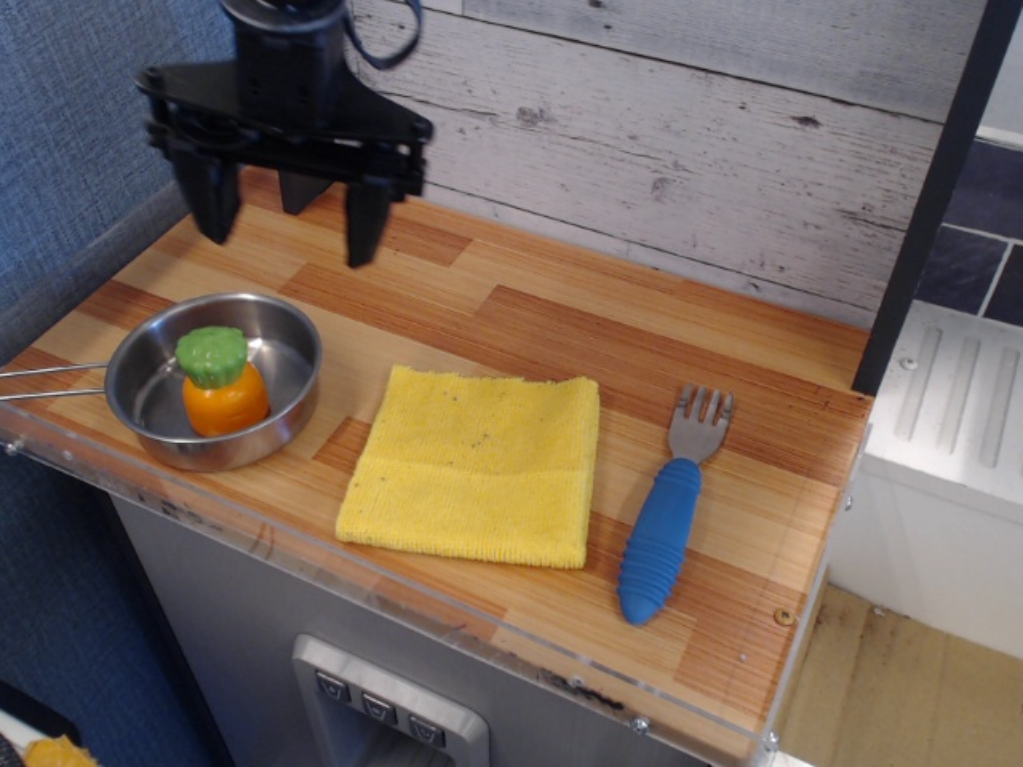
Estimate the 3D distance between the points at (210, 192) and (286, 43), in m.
0.075
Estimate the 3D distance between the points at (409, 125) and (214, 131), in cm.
7.2
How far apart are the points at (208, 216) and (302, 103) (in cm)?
7.1
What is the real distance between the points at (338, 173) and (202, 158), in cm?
4.7
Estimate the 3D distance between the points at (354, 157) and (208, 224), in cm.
6.6
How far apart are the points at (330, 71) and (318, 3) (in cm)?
3.2
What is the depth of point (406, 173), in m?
0.352
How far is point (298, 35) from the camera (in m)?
0.294
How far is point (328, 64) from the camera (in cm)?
32.1
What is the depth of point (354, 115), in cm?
33.9
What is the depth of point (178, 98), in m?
0.332
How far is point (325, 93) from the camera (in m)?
0.325
